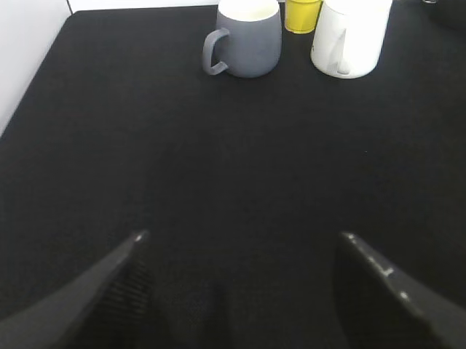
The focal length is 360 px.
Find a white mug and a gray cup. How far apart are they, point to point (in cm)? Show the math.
White mug: at (352, 25), depth ≈ 42.9 cm
Gray cup: at (246, 38), depth ≈ 44.1 cm
Offset across the image ≈ 12.5 cm
Depth offset = 44.1 - 42.9 = 1.2 cm
Distance = sqrt(offset across the image^2 + depth offset^2) = sqrt(12.5^2 + 1.2^2) = 12.6 cm
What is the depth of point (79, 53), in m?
0.536
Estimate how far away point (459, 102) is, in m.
0.442
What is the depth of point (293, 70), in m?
0.497
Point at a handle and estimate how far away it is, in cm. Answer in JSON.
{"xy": [215, 35], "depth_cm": 43.5}
